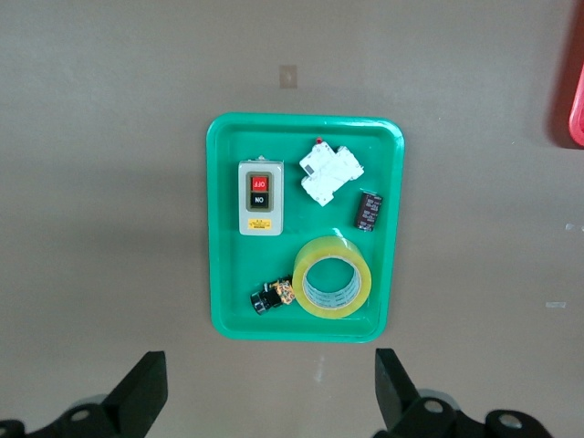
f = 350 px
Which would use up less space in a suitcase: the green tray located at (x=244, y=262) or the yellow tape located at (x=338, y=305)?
the yellow tape
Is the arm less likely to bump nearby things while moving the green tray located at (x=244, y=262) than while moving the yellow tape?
no
